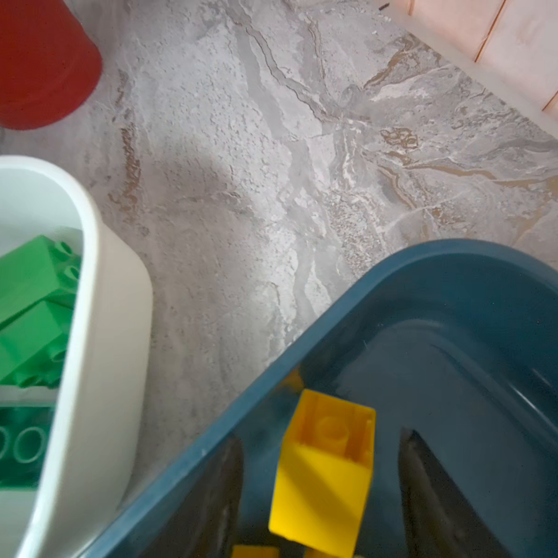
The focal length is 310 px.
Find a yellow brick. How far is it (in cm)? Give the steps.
Position in the image: (326, 473)
Endpoints: (277, 469), (370, 484)
Apparent span = √((370 − 277)² + (484 − 469)²) = 94 px
Physical span ≈ 3.4 cm
Distance from the camera = focal length × physical span ÷ apparent span = 310 × 3.4 ÷ 94 = 11.2 cm
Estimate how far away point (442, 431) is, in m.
0.148
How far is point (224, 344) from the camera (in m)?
0.166
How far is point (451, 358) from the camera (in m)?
0.158
